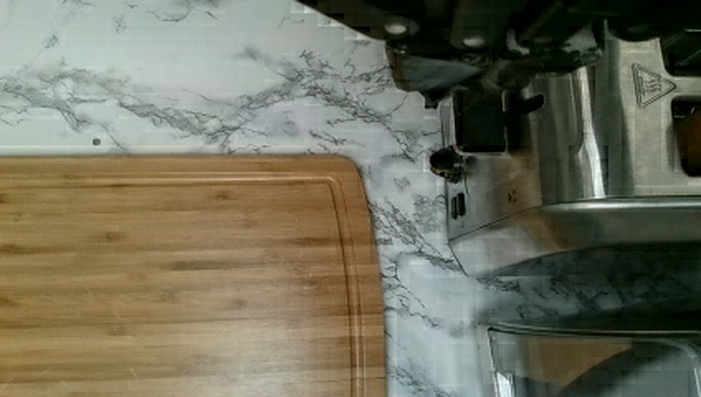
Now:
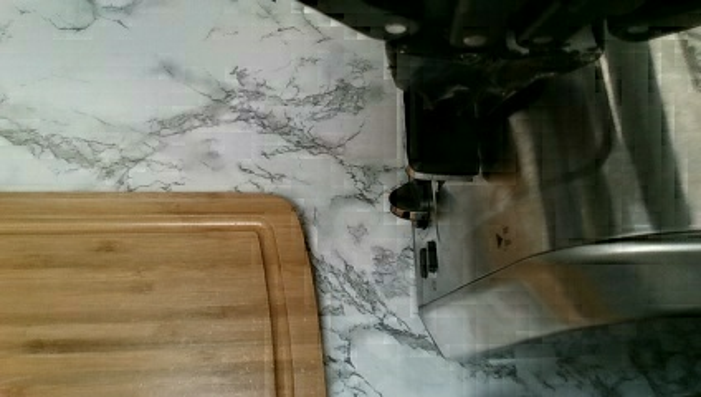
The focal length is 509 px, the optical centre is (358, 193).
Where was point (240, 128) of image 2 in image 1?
[310, 101]
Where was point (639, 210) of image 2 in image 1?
[599, 183]
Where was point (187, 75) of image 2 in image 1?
[266, 58]
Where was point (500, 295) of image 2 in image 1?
[508, 232]
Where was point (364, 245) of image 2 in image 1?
[407, 193]
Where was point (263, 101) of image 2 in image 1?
[326, 79]
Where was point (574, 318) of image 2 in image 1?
[555, 247]
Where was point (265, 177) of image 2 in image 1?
[330, 141]
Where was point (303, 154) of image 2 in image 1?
[359, 122]
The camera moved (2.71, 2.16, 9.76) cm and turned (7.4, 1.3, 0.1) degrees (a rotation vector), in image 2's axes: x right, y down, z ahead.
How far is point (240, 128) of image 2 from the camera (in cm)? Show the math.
In image 1: (310, 101)
Lens distortion: small
With the camera's turn undone = (310, 101) rotated by (-7.4, -1.3, -0.1) degrees = (299, 168)
Disparity in x = 299 − 240 = 59 px
Pixels from centre = 299 − 358 = -59 px
Depth = (focal length × move right − pixels from centre × move ahead) / disparity = (509 × 2.71 − (-59) × 9.76) / 59 = (1379.39 − (-575.84)) / 59 = 1955.23 / 59 = 33.1 cm
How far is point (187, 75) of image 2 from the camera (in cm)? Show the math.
In image 1: (266, 58)
Lens distortion: small
With the camera's turn undone = (266, 58) rotated by (-7.4, -1.3, -0.1) degrees = (256, 126)
Disparity in x = 256 − 187 = 69 px
Pixels from centre = 256 − 358 = -102 px
Depth = (focal length × move right − pixels from centre × move ahead) / disparity = (509 × 2.71 − (-102) × 9.76) / 69 = (1379.39 − (-995.52)) / 69 = 2374.91 / 69 = 34.4 cm
